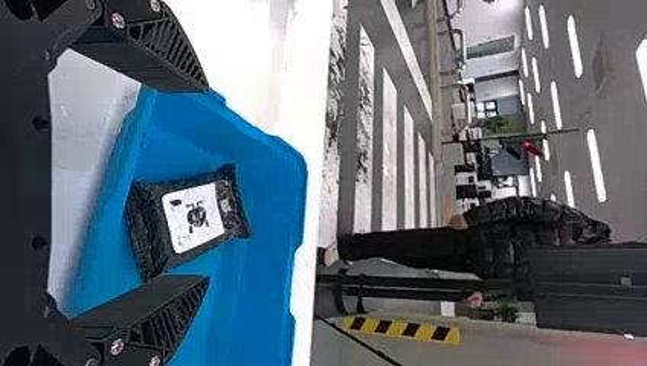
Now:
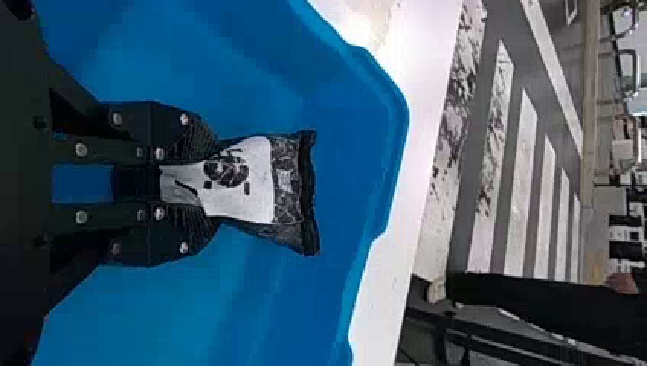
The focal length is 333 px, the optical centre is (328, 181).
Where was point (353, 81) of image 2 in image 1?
[272, 154]
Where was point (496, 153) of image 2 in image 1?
[367, 127]
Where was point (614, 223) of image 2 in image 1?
[458, 171]
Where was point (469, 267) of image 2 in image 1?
[354, 229]
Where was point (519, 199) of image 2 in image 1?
[388, 163]
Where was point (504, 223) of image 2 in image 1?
[378, 186]
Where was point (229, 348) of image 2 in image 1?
[217, 337]
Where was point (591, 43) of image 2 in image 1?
[431, 23]
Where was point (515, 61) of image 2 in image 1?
[374, 43]
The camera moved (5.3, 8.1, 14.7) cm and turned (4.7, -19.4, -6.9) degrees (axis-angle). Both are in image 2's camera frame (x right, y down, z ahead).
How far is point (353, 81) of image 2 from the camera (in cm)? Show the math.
Match in image 1: (272, 154)
Lens distortion: small
Corrected for the turn = (272, 154) rotated by (-4.7, 19.4, 6.9) degrees = (388, 182)
Parallax in y = 182 - 81 = 101 px
Pixels from centre = 182 - 181 = 1 px
Depth = (focal length · move down - pixels from centre · move ahead) / parallax = (333 · 8.1 - 1 · 14.7) / 101 = (2697.3 - 14.7) / 101 = 2682.6 / 101 = 26.6 cm
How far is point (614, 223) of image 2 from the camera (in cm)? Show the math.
Match in image 1: (458, 171)
Lens distortion: small
Corrected for the turn = (458, 171) rotated by (-4.7, 19.4, 6.9) degrees = (614, 227)
Parallax in y = 227 - 223 = 4 px, too small to triangulate
Depth ≈ 591.8 cm
